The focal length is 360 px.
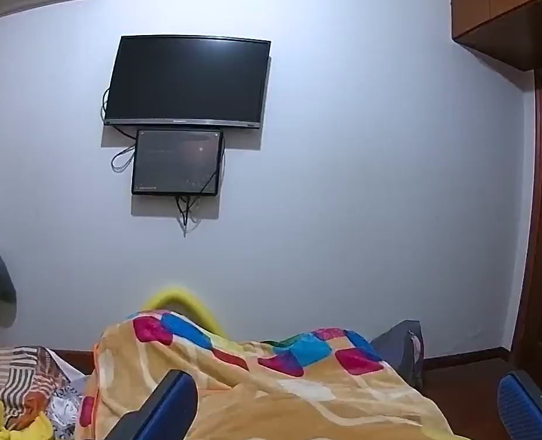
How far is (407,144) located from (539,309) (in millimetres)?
1307

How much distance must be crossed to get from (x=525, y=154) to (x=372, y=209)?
1.211 meters

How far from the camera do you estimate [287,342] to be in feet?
3.451

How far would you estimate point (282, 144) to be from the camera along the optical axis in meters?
1.674

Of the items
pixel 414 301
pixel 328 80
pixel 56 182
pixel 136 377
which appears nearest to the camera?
pixel 136 377

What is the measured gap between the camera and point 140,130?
1.502m

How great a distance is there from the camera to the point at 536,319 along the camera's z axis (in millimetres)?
1702

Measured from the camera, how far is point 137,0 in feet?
4.978

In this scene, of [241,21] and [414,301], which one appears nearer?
[241,21]

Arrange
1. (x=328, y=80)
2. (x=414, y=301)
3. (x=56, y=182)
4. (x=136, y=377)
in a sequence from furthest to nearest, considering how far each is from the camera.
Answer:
(x=414, y=301)
(x=328, y=80)
(x=56, y=182)
(x=136, y=377)

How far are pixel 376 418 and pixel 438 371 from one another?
5.427 ft

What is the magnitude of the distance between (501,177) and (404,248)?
84.0 centimetres

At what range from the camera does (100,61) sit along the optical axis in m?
1.511

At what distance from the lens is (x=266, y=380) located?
0.807 metres

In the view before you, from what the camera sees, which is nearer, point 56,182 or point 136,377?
point 136,377

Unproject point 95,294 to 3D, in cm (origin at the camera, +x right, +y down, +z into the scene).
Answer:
(-86.1, 31.6, 156.0)

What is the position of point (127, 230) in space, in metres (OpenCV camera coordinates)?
(-0.670, 0.029, 1.579)

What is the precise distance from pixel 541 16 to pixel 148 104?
190.0 cm

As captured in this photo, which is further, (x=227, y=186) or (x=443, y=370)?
(x=443, y=370)

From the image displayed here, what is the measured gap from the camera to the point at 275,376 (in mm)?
848

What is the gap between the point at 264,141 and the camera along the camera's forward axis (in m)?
1.660

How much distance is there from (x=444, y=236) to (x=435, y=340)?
0.630 m

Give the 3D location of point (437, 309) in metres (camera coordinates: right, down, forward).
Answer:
(0.945, 0.504, 1.860)
